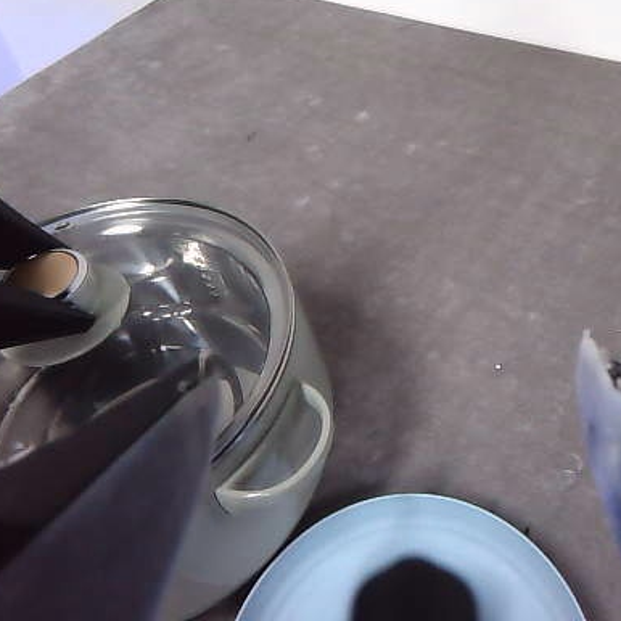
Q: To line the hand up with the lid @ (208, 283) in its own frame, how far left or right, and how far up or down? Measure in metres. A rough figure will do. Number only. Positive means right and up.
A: -0.13, -0.14
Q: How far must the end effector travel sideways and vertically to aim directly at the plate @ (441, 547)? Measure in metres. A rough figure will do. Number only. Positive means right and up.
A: 0.02, -0.26
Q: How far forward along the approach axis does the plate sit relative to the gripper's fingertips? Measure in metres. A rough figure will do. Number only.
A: 0.22
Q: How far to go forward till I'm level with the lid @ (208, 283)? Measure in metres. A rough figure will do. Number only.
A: 0.34
